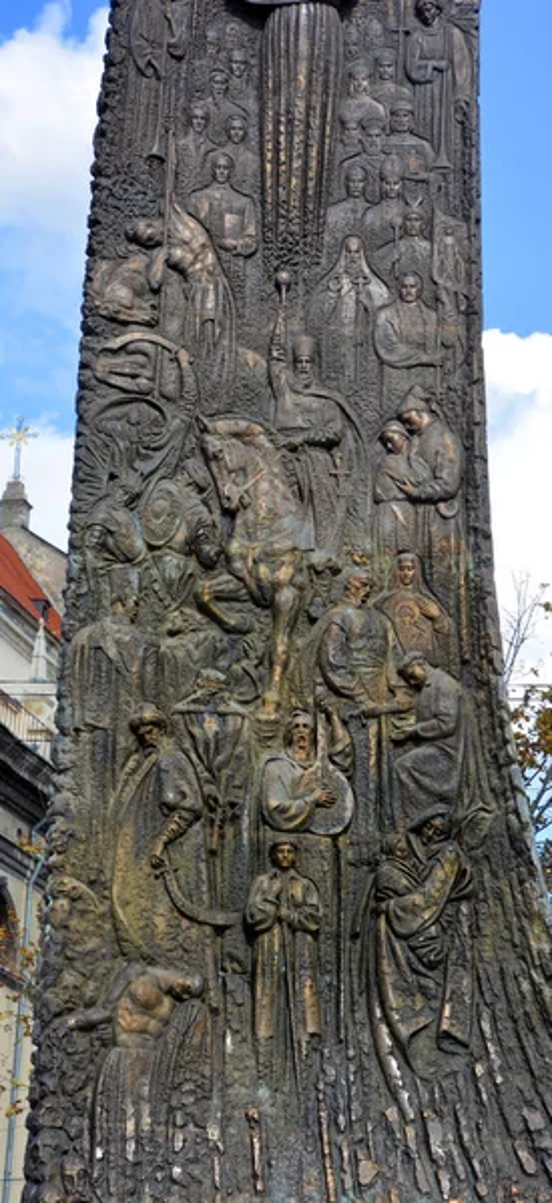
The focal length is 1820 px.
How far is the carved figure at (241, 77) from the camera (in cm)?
937.5
